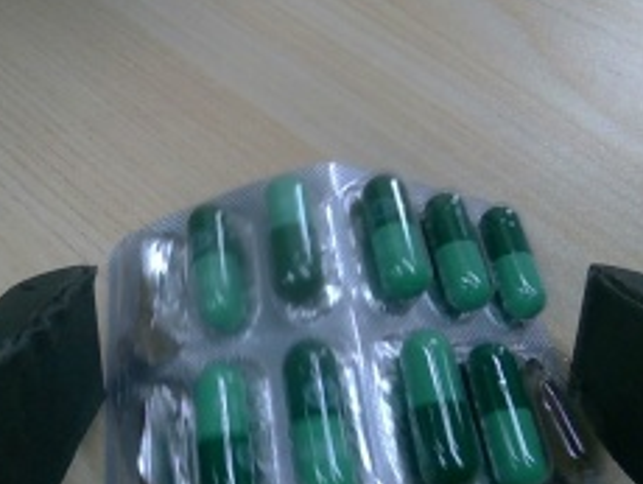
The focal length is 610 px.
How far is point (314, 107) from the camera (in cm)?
13.2
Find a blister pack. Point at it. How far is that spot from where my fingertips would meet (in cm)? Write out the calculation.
Where the fingertips would meet: pixel (329, 289), depth ≈ 11.2 cm
Blister pack: pixel (342, 415), depth ≈ 8.0 cm
Forward = object depth − fingertip depth = 8.0 − 11.2 = -3.2 cm
Right of the fingertips ≈ -0.1 cm
Down from the fingertips ≈ 1.5 cm
Distance = √(forward² + right² + down²) = √((-3.2)² + (-0.1)² + 1.5²) = 3.5 cm
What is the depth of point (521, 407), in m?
0.085
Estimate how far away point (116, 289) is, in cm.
9.2
